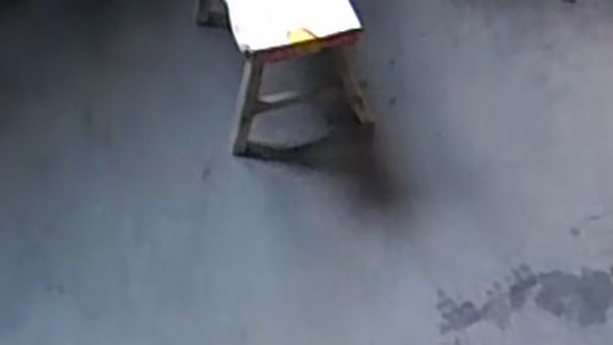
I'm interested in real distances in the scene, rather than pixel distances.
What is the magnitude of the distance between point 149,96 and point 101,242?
26.6 cm

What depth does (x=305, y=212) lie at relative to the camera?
140.0 cm

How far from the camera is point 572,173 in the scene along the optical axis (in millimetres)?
1447

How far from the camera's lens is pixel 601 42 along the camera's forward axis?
1.64 meters

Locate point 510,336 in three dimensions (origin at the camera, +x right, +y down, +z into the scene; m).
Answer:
(0.260, 0.208, 1.264)

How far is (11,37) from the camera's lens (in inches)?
61.67

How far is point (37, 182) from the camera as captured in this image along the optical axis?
1.43 m

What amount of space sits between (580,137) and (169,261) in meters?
0.64

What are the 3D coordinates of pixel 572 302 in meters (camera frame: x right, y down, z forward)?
(0.348, 0.169, 1.292)

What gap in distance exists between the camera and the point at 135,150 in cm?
147.6

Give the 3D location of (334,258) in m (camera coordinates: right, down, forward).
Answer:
(0.038, 0.116, 1.346)

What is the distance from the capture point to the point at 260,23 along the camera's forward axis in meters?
1.33

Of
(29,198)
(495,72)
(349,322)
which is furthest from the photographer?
(495,72)

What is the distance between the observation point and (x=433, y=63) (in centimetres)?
160.6

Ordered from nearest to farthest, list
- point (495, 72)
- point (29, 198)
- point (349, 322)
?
point (349, 322), point (29, 198), point (495, 72)

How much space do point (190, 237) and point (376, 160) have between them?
0.979ft

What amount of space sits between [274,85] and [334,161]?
0.468 feet

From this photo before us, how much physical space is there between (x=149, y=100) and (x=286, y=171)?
249 mm

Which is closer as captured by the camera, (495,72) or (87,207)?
(87,207)

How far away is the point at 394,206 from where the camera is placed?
1.42m

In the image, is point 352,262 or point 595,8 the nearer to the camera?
point 352,262

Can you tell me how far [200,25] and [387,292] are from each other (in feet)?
1.93
